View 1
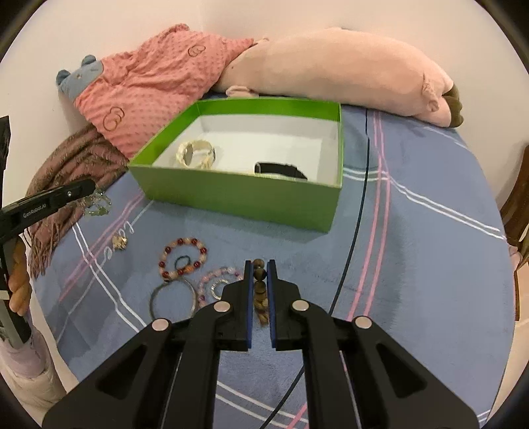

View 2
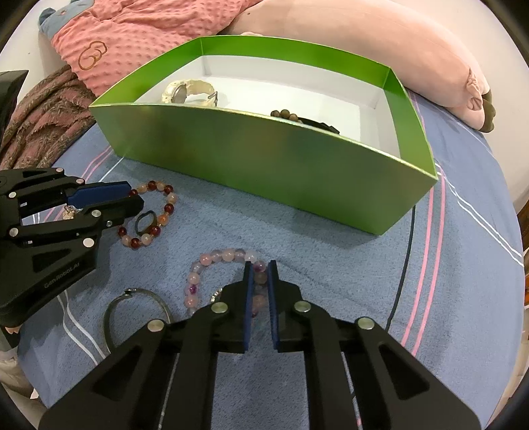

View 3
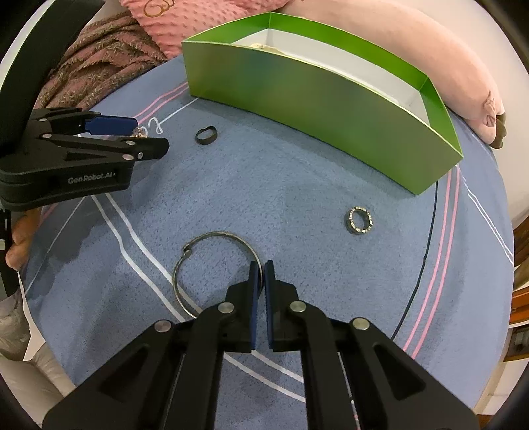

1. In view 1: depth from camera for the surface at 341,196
Roughly 25.2cm.
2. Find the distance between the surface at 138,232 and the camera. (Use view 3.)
Roughly 13.2cm.
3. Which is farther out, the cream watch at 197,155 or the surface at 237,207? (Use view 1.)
The cream watch at 197,155.
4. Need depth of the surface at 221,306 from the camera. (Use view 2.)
Roughly 7.5cm.
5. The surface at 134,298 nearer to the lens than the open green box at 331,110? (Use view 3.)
Yep.
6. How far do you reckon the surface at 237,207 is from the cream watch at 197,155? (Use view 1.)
Roughly 17.6cm.
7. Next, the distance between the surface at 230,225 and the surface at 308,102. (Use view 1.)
Roughly 23.3cm.
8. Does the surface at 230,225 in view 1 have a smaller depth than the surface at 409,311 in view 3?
Nope.
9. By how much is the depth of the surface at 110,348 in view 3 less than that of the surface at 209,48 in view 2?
13.0cm.
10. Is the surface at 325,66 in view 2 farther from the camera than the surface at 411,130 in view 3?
Yep.
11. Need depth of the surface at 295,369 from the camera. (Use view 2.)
Roughly 9.8cm.
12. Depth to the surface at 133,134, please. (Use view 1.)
Roughly 33.2cm.
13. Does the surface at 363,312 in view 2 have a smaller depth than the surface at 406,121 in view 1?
Yep.
